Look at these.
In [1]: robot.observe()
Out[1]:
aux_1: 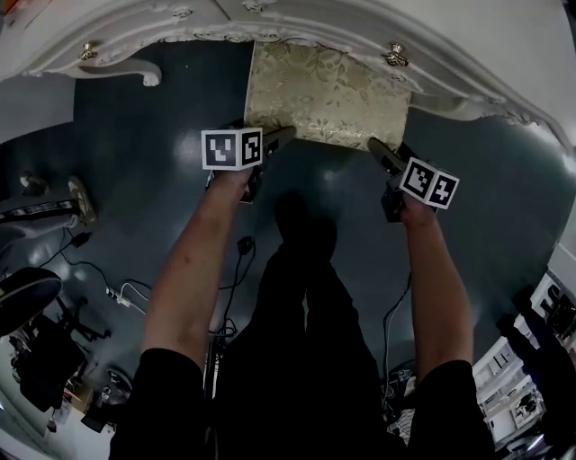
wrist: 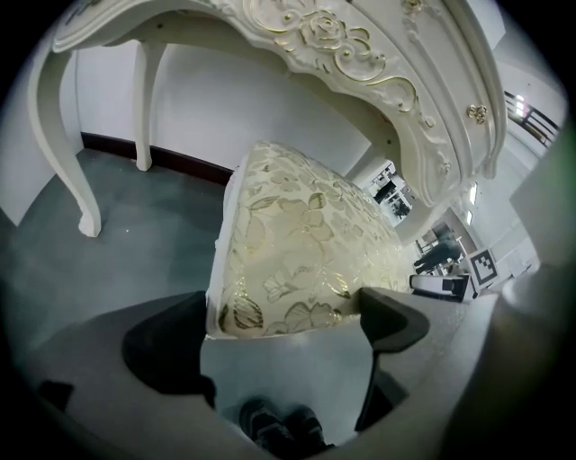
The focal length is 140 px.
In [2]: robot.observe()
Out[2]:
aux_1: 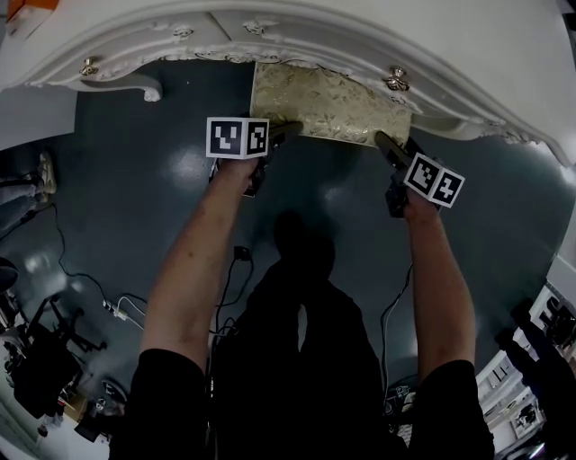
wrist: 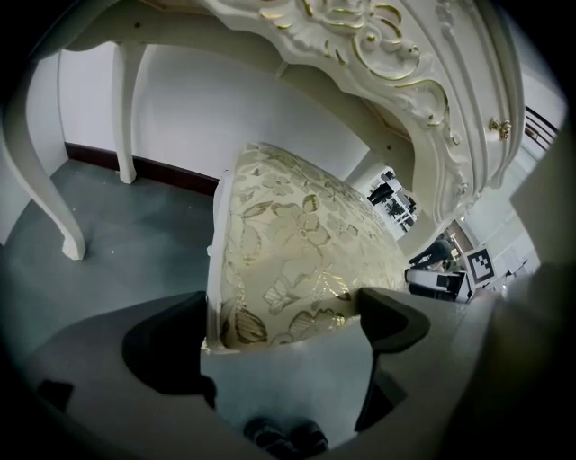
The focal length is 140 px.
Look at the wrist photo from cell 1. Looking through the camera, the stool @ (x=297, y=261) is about 10.1 centimeters away.
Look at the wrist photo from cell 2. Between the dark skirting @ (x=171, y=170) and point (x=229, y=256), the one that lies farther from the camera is the dark skirting @ (x=171, y=170).
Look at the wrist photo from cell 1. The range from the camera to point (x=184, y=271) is 33.7 centimeters.
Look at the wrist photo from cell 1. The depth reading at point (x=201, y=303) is 8.3 centimeters.
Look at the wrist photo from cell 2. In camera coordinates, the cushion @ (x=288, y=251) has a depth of 9.3 centimeters.
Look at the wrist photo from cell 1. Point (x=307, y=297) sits 9.2 centimeters from the camera.
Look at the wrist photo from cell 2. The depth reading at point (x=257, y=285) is 7.4 centimeters.
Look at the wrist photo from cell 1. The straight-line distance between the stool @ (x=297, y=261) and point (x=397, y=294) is 8.2 centimeters.
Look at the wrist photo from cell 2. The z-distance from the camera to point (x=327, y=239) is 10.9 centimeters.
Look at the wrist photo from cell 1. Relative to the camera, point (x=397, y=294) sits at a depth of 7.9 centimeters.
